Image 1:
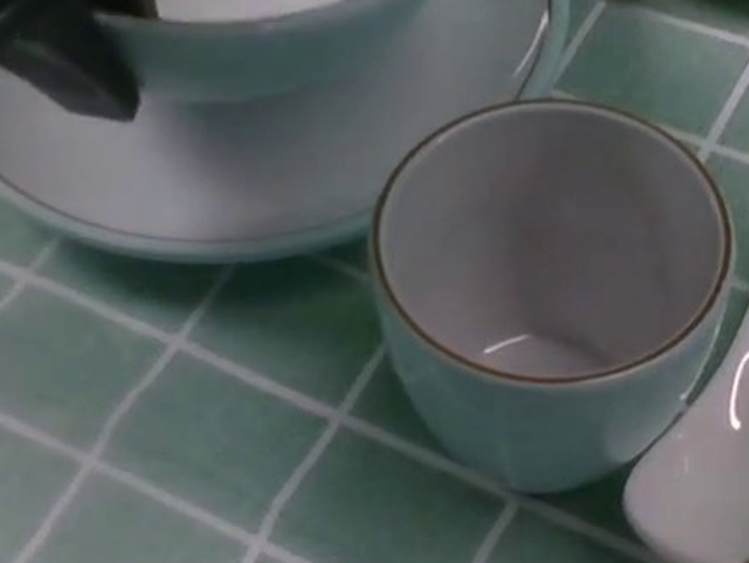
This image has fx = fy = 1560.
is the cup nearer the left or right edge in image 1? right
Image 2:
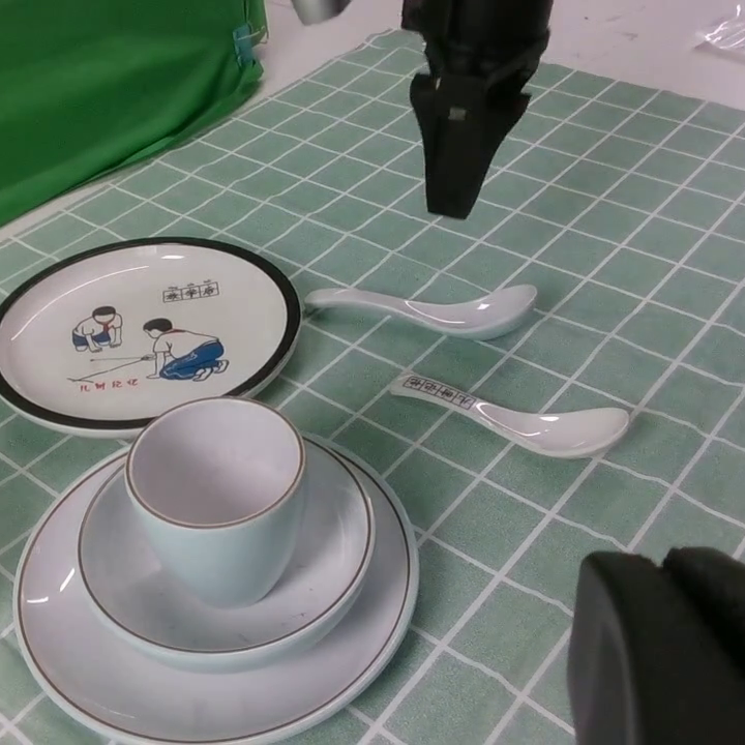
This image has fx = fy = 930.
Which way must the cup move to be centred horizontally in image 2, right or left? right
